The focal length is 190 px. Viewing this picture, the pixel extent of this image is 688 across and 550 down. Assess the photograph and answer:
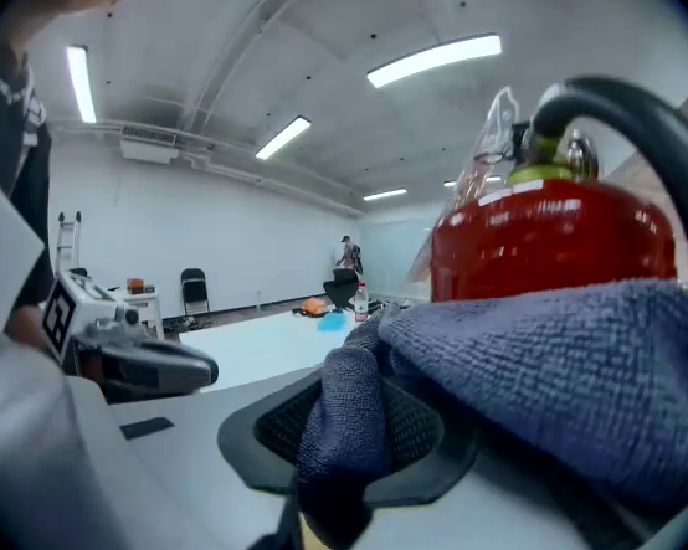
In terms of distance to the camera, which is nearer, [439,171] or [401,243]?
[439,171]

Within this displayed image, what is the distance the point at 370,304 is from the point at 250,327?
944 millimetres

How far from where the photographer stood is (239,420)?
0.058 meters

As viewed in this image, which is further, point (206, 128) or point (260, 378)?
point (206, 128)

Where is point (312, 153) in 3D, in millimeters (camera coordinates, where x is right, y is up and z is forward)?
(-780, 2922, 4034)

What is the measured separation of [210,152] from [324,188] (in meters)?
2.985

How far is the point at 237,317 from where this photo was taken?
345.0 cm

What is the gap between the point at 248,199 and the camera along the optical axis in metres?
3.842

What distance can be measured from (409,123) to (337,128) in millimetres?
1410

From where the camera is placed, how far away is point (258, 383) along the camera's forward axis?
17.80 inches

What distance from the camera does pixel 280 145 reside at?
2453mm

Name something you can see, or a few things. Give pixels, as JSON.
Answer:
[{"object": "fire extinguisher", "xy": [554, 245]}]

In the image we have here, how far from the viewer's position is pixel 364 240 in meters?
6.385

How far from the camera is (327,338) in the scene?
2.578ft

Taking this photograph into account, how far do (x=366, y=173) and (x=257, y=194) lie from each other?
10.287ft

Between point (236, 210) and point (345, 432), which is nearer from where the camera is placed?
point (345, 432)

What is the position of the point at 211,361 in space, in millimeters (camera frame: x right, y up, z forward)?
(-118, -77, 139)

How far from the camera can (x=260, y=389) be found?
1.406 ft
